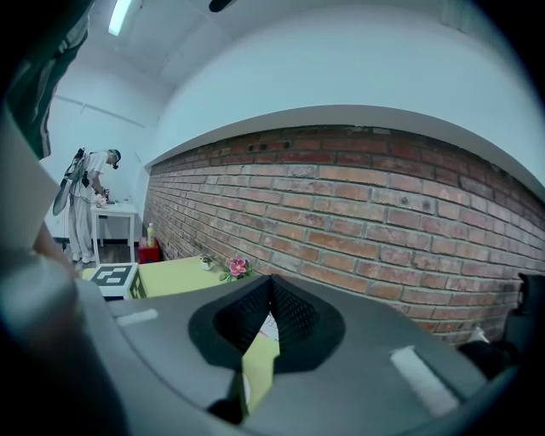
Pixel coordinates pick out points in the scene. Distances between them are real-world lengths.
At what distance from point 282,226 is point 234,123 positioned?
0.47 meters

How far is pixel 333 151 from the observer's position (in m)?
0.41

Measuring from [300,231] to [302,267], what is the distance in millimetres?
131

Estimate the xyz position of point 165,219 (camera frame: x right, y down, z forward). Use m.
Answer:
(-1.037, 0.043, 1.034)

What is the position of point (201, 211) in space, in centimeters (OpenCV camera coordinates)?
(-43.9, -2.0, 73.1)

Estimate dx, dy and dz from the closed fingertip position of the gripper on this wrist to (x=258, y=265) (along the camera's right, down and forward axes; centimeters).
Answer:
(-5.4, 15.8, 40.9)

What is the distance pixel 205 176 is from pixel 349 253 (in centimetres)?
84.9

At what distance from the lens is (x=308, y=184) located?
44.7 cm

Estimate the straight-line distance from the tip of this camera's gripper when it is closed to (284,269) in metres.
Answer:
0.39

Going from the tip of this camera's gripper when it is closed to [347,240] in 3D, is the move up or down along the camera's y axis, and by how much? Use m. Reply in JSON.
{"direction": "down", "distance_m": 0.029}

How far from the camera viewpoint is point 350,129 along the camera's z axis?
0.38 metres

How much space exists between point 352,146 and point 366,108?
0.14 m

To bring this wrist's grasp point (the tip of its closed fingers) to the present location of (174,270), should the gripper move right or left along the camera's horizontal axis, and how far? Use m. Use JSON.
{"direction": "left", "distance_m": 0.430}

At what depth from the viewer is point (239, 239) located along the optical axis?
1.873 feet

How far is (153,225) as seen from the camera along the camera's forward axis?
124.6cm

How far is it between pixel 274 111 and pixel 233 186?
38.0cm

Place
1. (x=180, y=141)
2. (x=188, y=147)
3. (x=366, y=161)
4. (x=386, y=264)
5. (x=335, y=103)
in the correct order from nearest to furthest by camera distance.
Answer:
(x=335, y=103), (x=386, y=264), (x=366, y=161), (x=180, y=141), (x=188, y=147)

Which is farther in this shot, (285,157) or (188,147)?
(188,147)

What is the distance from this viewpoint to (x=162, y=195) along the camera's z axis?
114.9cm

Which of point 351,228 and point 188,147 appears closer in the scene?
point 351,228

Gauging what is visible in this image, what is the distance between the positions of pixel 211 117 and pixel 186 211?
64.1 centimetres

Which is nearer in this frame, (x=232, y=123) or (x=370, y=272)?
(x=370, y=272)

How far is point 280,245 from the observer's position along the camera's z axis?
47.8 cm

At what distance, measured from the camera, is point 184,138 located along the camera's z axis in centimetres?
68.9

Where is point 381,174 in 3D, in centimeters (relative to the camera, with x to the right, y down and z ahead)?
(34.9, -13.1, 33.2)

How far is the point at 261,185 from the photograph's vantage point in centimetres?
53.8

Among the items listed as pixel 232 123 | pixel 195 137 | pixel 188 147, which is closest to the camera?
pixel 232 123
